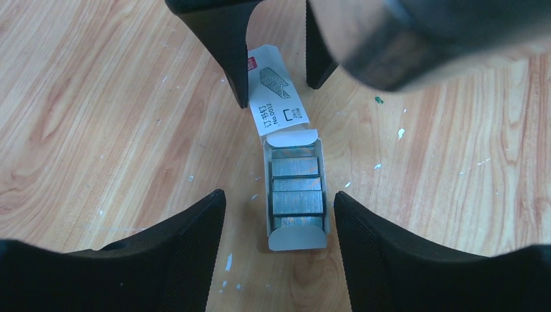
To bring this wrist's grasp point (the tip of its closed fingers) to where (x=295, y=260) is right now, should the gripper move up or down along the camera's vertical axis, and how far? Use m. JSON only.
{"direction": "down", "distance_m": 0.036}

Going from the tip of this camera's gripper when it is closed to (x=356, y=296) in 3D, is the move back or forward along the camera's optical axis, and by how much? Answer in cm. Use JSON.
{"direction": "back", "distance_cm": 4.6}

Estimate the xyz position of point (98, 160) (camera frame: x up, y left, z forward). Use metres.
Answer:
(-0.001, 0.115, 0.176)

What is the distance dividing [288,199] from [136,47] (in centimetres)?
15.9

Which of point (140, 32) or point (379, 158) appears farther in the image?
point (140, 32)

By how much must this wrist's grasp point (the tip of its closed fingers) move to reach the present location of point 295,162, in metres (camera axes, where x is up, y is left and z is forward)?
(0.017, -0.009, 0.004)

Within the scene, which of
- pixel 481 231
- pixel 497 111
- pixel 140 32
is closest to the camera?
pixel 481 231

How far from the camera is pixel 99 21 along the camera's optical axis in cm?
21.2

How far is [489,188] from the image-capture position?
15.7cm

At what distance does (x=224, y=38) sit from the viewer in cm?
10.2

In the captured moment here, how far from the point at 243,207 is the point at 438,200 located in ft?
0.36

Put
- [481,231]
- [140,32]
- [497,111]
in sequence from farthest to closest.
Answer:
[140,32] > [497,111] > [481,231]

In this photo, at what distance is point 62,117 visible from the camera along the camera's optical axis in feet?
0.61

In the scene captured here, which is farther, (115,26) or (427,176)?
(115,26)

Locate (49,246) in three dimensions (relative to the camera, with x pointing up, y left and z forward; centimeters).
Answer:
(-5.1, 13.4, 16.1)

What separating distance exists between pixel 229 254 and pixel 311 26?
13.3 cm

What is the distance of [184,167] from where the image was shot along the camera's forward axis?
0.17 metres

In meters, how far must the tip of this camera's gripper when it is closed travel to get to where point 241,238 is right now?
0.03

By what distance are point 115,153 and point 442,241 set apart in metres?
0.20

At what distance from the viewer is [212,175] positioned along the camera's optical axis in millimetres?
169

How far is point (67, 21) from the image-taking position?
214 mm

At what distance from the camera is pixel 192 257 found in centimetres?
9.3

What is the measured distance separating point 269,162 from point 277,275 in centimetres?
6.1

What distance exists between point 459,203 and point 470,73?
0.287ft

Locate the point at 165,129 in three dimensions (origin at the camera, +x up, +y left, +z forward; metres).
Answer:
(0.019, 0.074, 0.180)

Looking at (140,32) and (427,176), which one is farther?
(140,32)

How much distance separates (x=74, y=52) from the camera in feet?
0.67
